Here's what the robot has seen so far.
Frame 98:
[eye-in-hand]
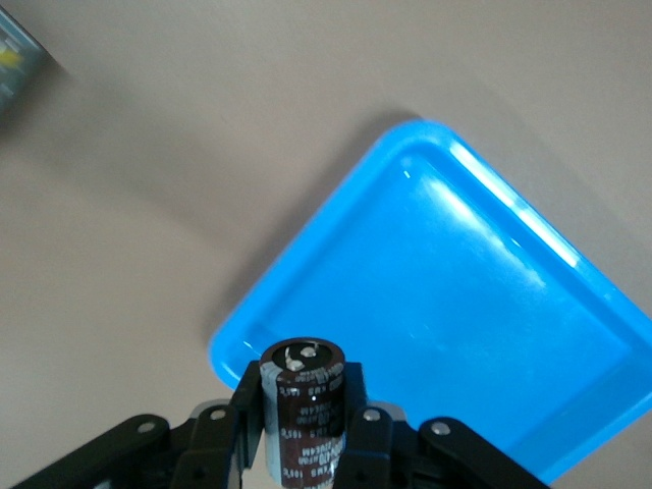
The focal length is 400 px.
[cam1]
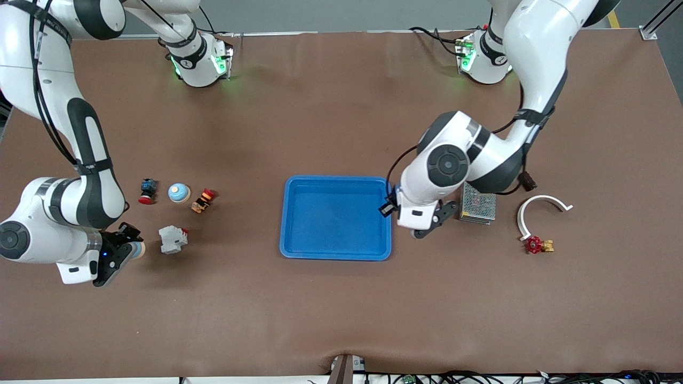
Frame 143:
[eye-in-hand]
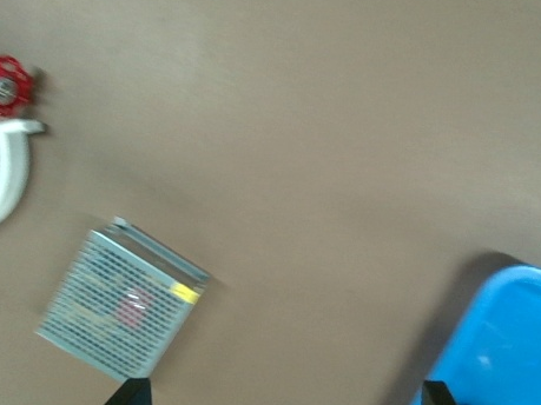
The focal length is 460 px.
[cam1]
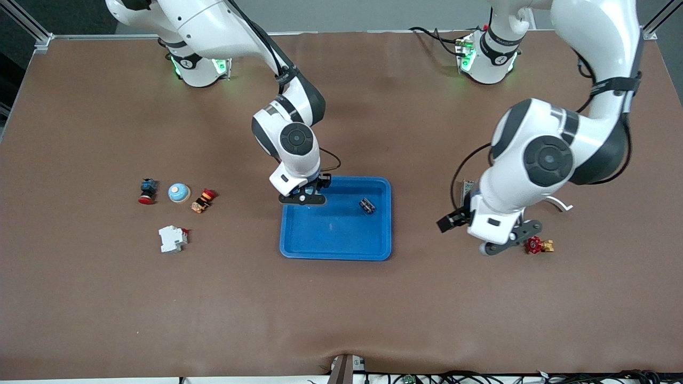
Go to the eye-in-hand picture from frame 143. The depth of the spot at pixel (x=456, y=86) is 14.7 inches.
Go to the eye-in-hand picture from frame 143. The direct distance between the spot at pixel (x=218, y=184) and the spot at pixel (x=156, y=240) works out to 3.0 inches.
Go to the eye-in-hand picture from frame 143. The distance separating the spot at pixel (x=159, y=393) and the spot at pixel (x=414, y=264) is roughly 10.8 inches.
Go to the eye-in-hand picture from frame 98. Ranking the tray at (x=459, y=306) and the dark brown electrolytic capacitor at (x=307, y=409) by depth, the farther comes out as the tray.
